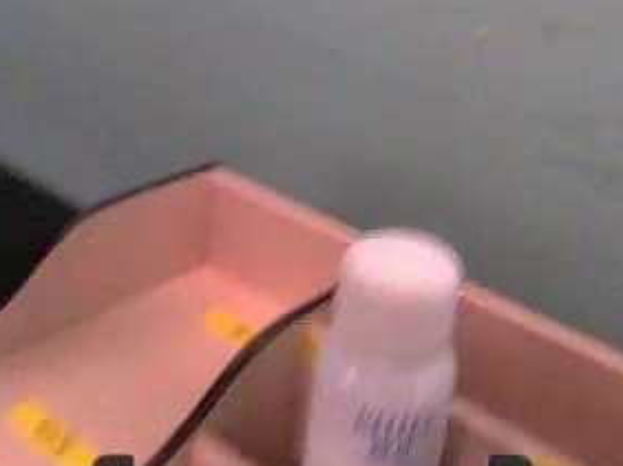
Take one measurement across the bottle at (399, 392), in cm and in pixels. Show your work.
Physical size ~ 4.2 cm
Opposite edges: (312, 379), (450, 400)
Size in pixels = sqrt((450 - 312)**2 + (400 - 379)**2) = 140 px
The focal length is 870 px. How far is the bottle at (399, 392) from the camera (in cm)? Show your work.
Distance = focal length * physical size / size in pixels = 870 * 4.2 / 140 = 26.1 cm
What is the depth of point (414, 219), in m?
0.476
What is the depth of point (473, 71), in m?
0.422
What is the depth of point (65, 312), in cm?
38.7
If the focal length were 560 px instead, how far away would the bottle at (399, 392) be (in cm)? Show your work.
Distance = focal length * physical size / size in pixels = 560 * 4.2 / 140 = 16.8 cm
